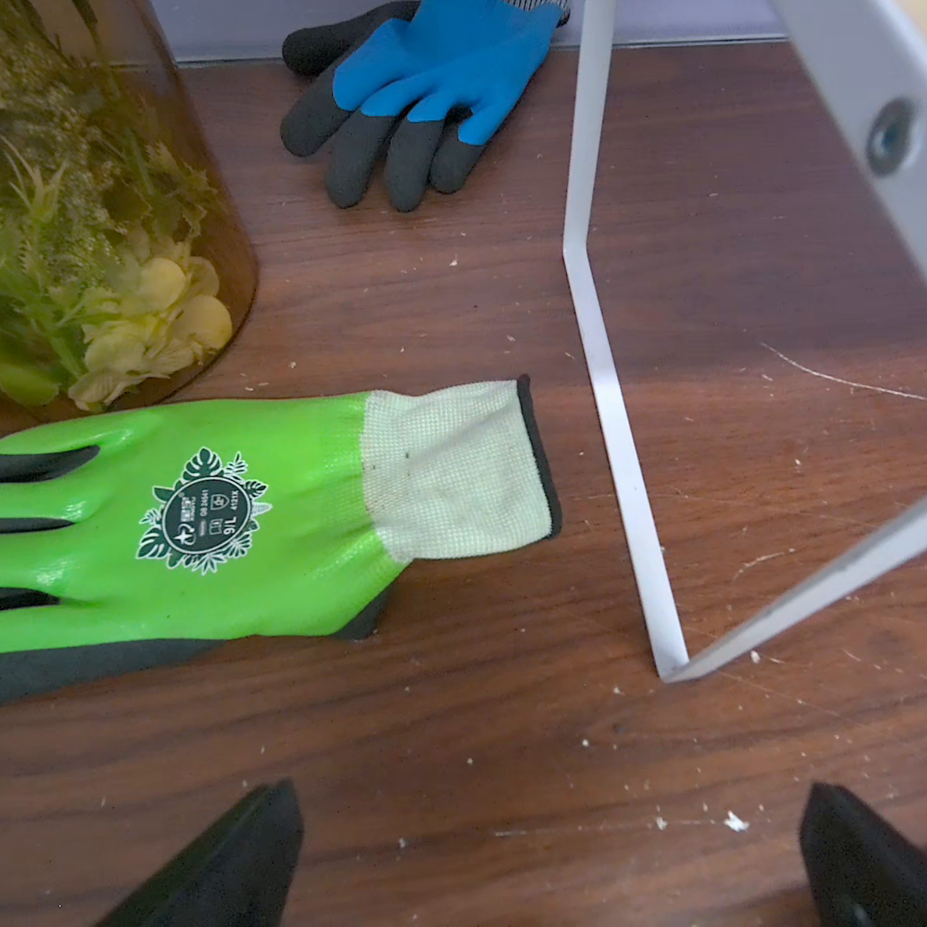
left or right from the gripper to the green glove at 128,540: left
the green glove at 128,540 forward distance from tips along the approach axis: 9 centimetres
